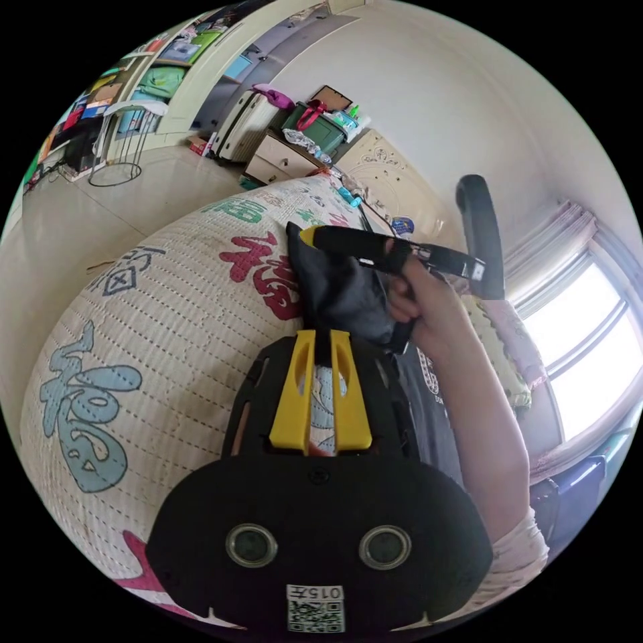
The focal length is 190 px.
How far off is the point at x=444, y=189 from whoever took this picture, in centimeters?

~254.2 centimeters

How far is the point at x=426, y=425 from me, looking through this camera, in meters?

~0.436 meters

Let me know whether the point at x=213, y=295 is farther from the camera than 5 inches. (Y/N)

Y

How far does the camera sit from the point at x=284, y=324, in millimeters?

~313 millimeters

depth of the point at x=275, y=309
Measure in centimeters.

~31.5 centimeters

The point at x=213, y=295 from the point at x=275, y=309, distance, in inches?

~4.2 inches

